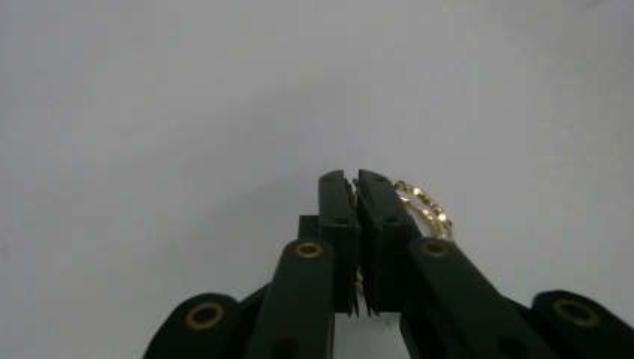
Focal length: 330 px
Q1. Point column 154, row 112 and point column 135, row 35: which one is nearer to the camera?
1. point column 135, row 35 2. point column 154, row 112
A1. 2.

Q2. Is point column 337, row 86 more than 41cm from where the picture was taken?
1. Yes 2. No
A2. 2.

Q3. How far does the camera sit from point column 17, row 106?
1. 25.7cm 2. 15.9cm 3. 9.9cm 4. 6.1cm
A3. 2.

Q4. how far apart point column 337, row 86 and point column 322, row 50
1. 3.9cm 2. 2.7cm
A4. 2.

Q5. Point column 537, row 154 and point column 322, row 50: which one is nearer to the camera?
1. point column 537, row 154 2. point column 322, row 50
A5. 1.

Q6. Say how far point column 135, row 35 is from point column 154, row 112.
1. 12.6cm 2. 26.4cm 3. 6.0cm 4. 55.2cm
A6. 3.

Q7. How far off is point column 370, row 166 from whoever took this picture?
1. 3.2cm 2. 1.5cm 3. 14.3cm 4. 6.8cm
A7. 3.

